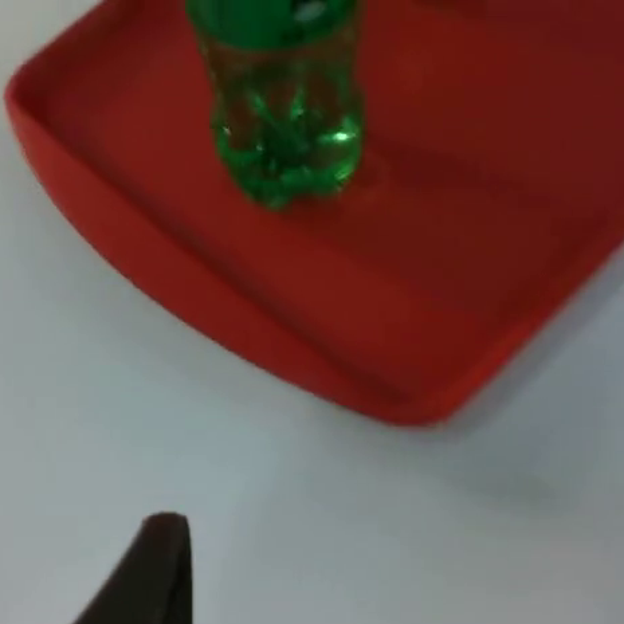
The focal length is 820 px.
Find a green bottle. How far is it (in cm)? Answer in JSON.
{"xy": [279, 57], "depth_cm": 26.3}
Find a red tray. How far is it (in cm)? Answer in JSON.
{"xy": [387, 295], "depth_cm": 31.8}
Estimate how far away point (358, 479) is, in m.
0.294
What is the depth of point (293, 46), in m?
0.258
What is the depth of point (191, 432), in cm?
31.0
